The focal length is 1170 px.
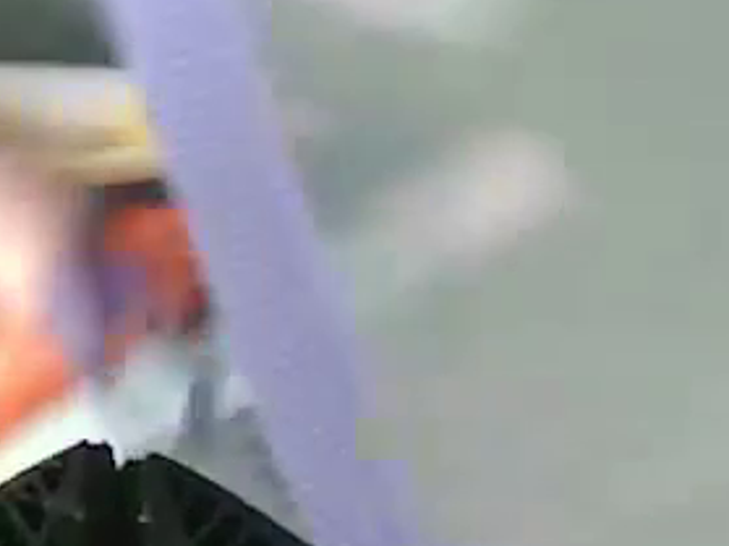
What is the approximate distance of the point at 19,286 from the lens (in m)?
0.135

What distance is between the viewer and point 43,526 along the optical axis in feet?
0.371

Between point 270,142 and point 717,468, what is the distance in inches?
2.97

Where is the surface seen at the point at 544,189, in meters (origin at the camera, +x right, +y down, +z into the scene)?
(0.022, -0.010, 0.151)

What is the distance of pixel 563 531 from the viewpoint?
0.547 ft

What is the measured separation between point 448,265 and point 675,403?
3.6 centimetres

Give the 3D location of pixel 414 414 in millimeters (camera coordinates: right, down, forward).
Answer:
(7, 19, 159)

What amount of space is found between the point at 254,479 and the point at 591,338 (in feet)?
0.157

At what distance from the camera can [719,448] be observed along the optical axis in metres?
0.165

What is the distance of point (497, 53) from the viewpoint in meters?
0.145

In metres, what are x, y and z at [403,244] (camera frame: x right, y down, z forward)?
(0.005, -0.004, 0.152)

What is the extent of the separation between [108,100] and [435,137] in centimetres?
4.0

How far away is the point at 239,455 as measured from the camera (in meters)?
0.156

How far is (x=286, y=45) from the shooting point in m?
0.142

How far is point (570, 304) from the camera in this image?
0.513 ft

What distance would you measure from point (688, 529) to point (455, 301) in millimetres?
47

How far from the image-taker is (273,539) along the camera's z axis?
0.116 m

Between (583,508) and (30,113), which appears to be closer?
(30,113)

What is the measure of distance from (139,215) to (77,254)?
0.039 feet
